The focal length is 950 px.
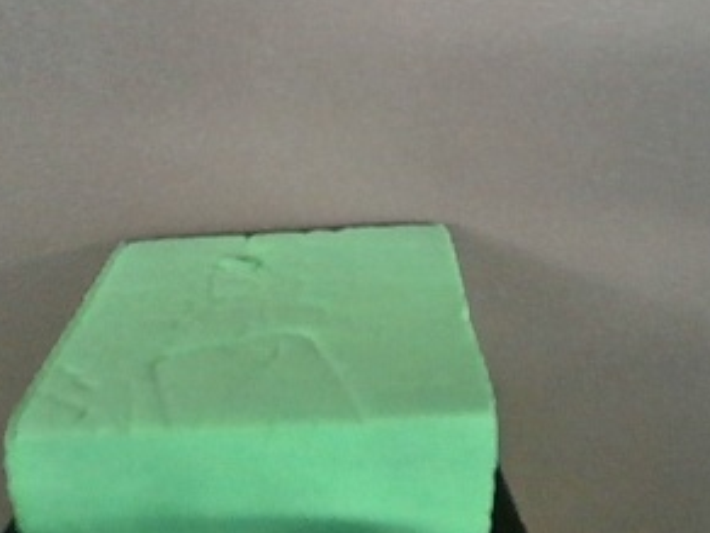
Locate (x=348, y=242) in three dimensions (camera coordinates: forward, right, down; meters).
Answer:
(0.162, -0.001, -0.004)

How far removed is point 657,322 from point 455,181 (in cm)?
4.7

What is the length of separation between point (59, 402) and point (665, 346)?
0.110 meters

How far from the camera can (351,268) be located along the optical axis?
152 millimetres

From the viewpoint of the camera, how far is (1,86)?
0.158 metres

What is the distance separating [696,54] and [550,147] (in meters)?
0.029

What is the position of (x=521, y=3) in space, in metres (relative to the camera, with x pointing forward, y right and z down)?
(0.154, 0.028, -0.044)

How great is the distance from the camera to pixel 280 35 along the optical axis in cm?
15.6

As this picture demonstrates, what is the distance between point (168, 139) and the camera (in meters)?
0.162

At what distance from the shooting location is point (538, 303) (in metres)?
0.174

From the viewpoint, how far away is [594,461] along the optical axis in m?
0.187

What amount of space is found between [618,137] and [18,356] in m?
0.116

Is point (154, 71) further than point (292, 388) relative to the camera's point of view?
Yes

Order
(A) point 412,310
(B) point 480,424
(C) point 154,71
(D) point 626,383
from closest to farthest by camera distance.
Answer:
(B) point 480,424 → (A) point 412,310 → (C) point 154,71 → (D) point 626,383

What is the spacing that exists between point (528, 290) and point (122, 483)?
0.085 meters

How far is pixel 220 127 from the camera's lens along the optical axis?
0.161m

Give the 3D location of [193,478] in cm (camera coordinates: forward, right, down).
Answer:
(11.7, -2.0, 2.5)

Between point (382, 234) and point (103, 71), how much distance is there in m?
0.056

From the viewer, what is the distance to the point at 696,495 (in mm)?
190

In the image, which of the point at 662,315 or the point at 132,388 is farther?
the point at 662,315

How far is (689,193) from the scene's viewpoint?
167mm

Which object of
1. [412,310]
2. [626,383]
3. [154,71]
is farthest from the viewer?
[626,383]

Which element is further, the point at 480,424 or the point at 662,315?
the point at 662,315
